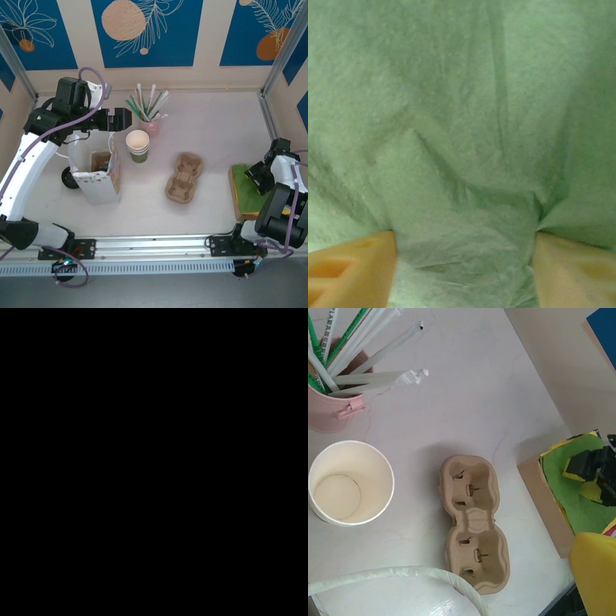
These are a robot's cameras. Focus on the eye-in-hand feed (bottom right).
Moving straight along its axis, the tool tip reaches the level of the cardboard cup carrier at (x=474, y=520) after 27 cm.
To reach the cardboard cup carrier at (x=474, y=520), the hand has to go right.
